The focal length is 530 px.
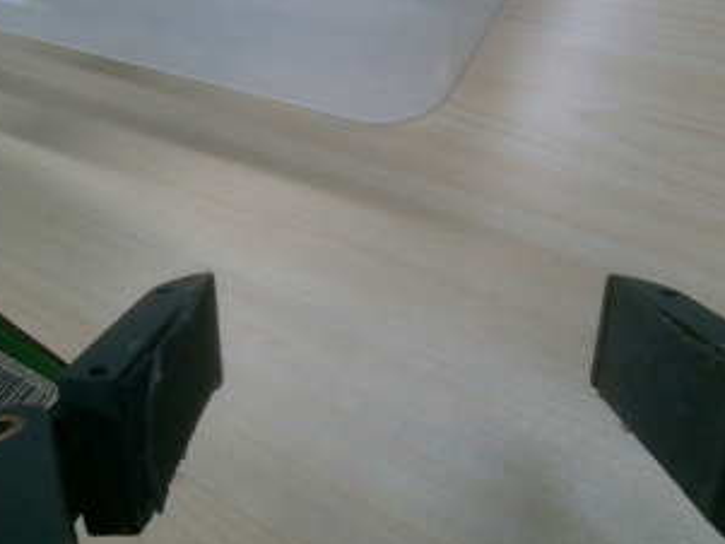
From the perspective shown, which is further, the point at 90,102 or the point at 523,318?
the point at 90,102

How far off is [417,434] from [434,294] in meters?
0.043

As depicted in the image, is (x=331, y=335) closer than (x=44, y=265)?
Yes

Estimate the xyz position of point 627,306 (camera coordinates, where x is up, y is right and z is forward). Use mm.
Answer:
(-6, 45, 90)

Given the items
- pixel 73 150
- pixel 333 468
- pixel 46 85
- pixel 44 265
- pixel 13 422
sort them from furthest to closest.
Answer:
pixel 46 85
pixel 73 150
pixel 44 265
pixel 333 468
pixel 13 422

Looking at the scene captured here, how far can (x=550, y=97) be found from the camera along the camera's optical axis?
205 mm

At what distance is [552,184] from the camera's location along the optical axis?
18.2cm

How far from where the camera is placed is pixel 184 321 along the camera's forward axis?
8.0 cm

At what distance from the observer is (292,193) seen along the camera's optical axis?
188 millimetres

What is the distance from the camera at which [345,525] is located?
0.128m

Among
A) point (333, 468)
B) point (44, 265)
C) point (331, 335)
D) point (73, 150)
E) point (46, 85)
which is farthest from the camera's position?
point (46, 85)

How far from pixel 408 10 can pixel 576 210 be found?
0.133 meters

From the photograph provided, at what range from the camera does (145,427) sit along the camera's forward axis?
68 mm

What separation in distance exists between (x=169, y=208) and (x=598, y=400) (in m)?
0.153

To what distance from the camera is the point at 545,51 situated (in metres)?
0.220

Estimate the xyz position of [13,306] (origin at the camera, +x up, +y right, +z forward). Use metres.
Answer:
(-0.012, -0.115, 0.171)

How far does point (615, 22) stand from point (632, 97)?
0.164 ft

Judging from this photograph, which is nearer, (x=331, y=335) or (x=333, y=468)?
(x=333, y=468)

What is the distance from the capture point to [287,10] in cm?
25.2

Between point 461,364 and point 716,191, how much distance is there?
0.108 metres

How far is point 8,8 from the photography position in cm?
27.3

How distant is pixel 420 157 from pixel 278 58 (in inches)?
3.44

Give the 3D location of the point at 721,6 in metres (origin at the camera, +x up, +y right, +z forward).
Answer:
(0.117, 0.158, 0.229)
